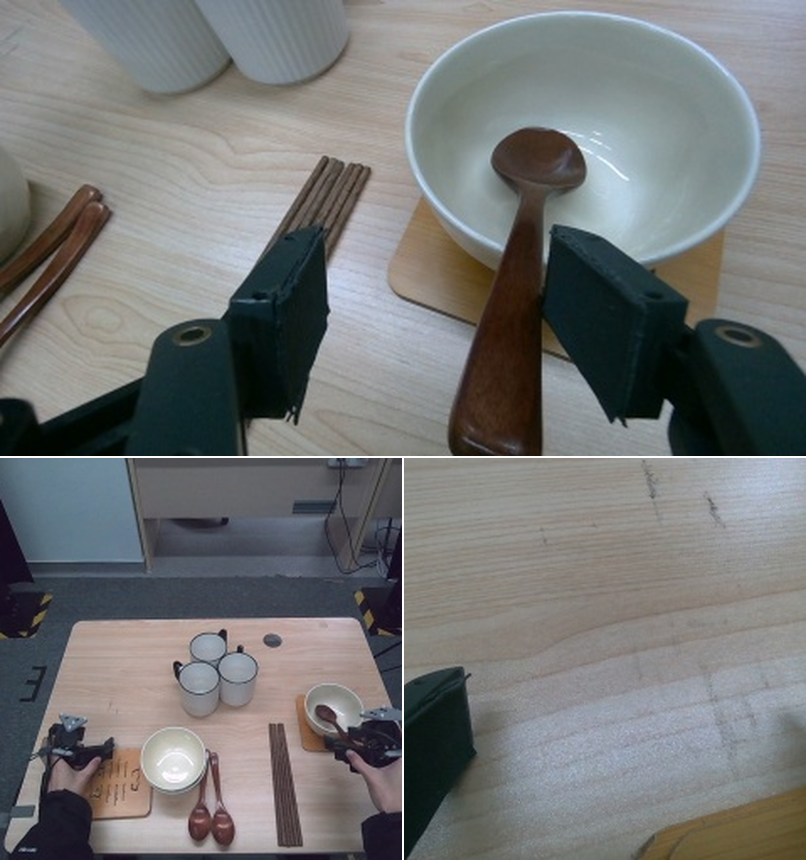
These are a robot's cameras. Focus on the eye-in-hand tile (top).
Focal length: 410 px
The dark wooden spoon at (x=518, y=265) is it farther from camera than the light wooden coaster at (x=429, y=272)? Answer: no
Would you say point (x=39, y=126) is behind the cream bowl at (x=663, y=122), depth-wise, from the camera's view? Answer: yes
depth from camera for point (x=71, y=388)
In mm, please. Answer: roughly 205mm
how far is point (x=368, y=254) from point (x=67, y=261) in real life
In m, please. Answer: roughly 0.177m
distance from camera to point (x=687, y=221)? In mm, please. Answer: roughly 150mm
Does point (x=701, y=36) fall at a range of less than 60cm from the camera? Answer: yes
